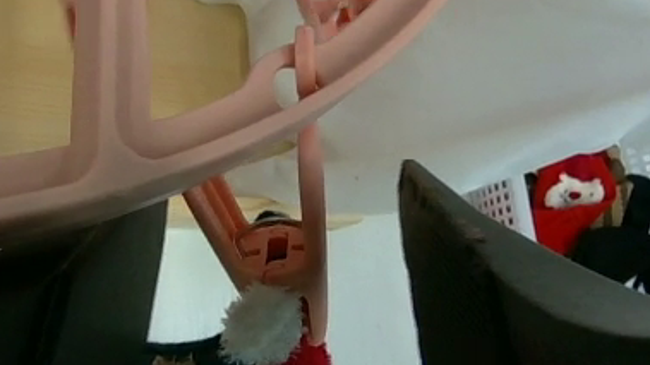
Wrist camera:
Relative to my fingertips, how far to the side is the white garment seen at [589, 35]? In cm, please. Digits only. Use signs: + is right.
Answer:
+14.2
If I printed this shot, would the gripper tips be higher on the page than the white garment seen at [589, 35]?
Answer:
no
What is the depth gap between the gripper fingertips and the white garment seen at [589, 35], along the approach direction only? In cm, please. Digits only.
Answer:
13.4
